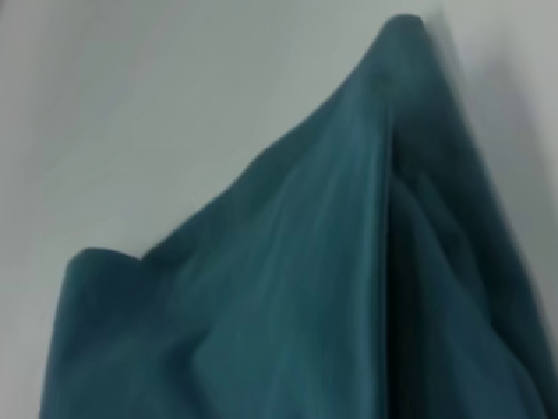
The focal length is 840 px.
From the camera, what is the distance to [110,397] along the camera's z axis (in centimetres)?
36.5

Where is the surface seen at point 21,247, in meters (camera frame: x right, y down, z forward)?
(-0.209, 0.031, 0.676)

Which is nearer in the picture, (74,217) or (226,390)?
(226,390)

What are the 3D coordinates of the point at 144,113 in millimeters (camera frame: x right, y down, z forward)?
(-96, -68, 596)

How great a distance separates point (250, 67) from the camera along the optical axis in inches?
19.71

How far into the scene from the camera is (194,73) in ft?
1.834

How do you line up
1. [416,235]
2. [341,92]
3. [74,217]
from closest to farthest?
[416,235], [341,92], [74,217]

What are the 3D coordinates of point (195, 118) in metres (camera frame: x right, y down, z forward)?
(-0.052, -0.058, 0.529)

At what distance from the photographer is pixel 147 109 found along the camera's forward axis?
59.5cm

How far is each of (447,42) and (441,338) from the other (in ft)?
0.517

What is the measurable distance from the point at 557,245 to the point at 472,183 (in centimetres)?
4.5

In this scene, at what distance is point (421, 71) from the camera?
1.195ft

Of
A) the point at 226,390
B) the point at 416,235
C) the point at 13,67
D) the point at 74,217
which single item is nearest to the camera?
the point at 416,235

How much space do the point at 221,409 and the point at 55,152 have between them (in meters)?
0.435

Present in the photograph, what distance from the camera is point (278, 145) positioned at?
42.5 centimetres

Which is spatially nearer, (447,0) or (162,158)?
(447,0)

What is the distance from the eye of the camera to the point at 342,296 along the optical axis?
0.941 feet

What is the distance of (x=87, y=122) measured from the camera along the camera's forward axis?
2.243 feet

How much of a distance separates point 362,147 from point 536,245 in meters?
0.071

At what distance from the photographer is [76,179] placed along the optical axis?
2.123ft

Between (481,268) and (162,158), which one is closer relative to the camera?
(481,268)

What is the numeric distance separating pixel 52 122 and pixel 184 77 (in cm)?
23.3

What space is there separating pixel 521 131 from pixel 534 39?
0.133 ft
